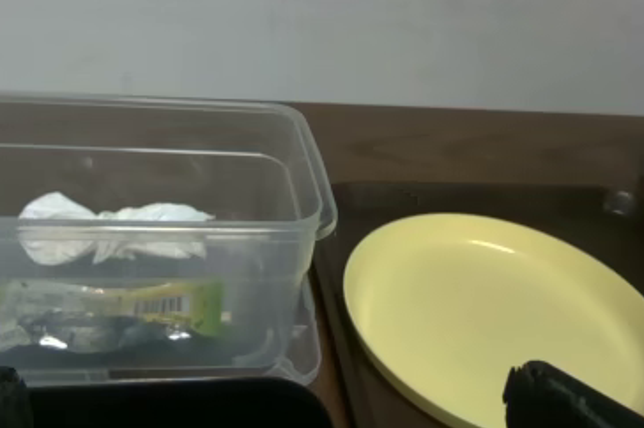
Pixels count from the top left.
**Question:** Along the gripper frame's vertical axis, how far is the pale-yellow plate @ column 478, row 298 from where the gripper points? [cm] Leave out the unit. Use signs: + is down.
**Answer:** 14.6

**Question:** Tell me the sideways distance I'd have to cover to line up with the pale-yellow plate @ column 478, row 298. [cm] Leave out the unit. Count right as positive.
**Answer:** 13.4

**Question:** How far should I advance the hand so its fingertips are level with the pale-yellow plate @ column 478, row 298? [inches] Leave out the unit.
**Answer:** 8.8

